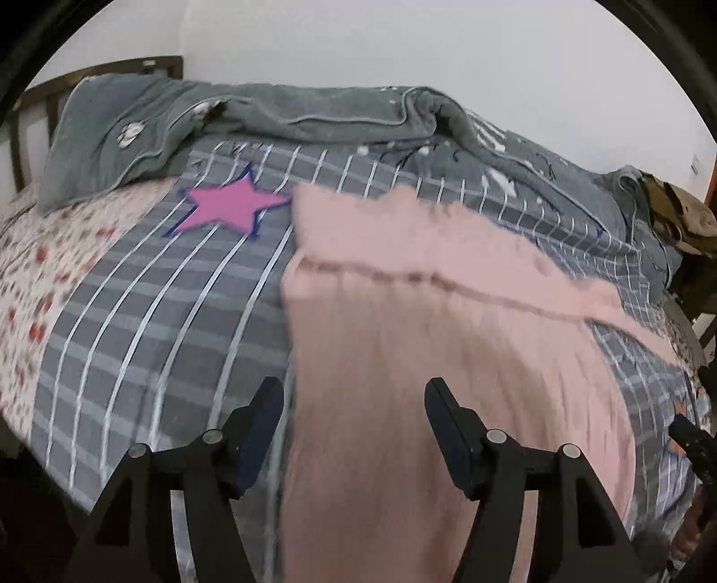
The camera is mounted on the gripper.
The surface at [147, 141] lies at roughly three hundred thirty-four millimetres from the camera.
Of the two, the surface at [154, 362] and the surface at [516, 180], the farther is the surface at [516, 180].
The real-world distance between the surface at [142, 163] and the surface at [154, 362] is approximately four hundred forty-three millimetres.
The surface at [403, 358] has a depth from the camera of one hundred eighty-three millimetres.
Between the surface at [166, 242] and the surface at [142, 163], the greater distance from the camera belongs to the surface at [142, 163].
The vector from the surface at [403, 358] to the surface at [191, 269] has a length of one hundred ninety-seven millimetres.
